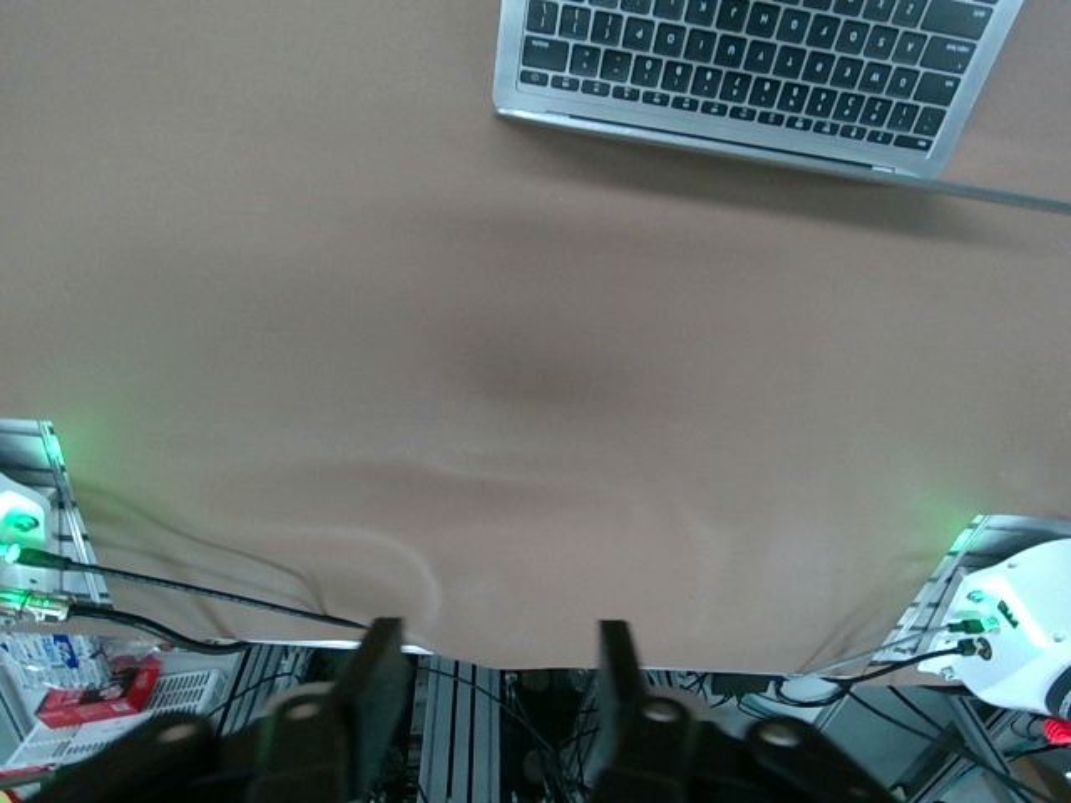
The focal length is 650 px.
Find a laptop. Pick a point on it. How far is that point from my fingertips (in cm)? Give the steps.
Where the fingertips would meet: pixel (500, 654), depth ≈ 16.4 cm
Laptop: pixel (827, 84), depth ≈ 40.0 cm
Forward = object depth - fingertip depth = 40.0 - 16.4 = 23.6 cm
Right of the fingertips ≈ 18.9 cm
Down from the fingertips ≈ -26.4 cm
Straight-line distance = √(forward² + right² + down²) = √(23.6² + 18.9² + (-26.4)²) = 40.1 cm
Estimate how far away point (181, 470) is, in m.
0.534
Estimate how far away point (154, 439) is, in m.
0.515
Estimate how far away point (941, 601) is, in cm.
69.4
